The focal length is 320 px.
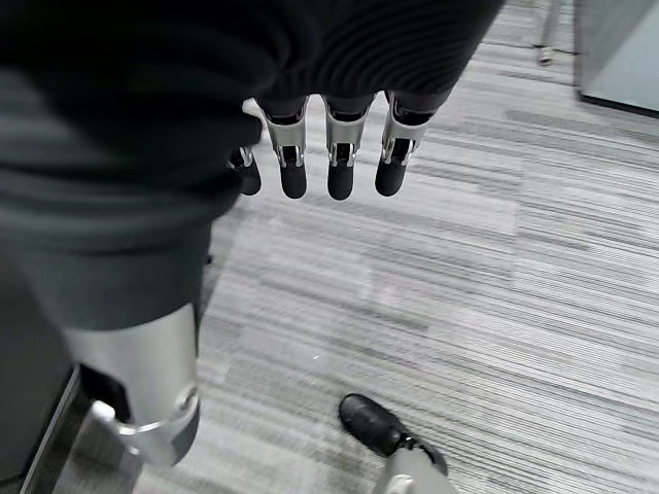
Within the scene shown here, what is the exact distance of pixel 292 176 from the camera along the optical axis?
183mm

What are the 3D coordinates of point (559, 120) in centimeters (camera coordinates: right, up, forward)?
(54.4, 30.8, 71.3)

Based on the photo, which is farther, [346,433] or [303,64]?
[346,433]

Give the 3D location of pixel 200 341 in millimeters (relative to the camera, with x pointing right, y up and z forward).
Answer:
(-213, -153, 620)

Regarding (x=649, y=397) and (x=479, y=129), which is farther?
(x=479, y=129)

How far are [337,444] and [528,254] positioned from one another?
19.44 inches

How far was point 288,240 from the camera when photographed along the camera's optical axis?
67.4cm

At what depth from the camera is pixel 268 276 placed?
651mm

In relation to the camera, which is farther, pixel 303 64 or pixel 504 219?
pixel 504 219

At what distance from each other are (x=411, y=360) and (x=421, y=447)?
0.134 metres

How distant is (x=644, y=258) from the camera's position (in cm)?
59.5

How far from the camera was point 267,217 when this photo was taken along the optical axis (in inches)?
27.47

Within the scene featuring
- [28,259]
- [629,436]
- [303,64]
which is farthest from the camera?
[629,436]

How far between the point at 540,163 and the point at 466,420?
539 millimetres

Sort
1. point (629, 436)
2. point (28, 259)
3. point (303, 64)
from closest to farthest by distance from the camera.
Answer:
point (28, 259) < point (303, 64) < point (629, 436)

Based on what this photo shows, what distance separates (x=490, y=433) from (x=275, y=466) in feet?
1.171

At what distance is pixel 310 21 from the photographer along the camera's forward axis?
0.204 feet

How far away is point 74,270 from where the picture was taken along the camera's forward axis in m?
0.050

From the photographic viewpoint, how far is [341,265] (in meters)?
0.645

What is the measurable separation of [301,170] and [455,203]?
0.577 metres

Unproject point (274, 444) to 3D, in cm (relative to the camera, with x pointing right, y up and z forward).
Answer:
(-6.4, -31.1, 55.2)

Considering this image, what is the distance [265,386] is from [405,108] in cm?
55.3

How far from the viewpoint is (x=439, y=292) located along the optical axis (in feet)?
1.998
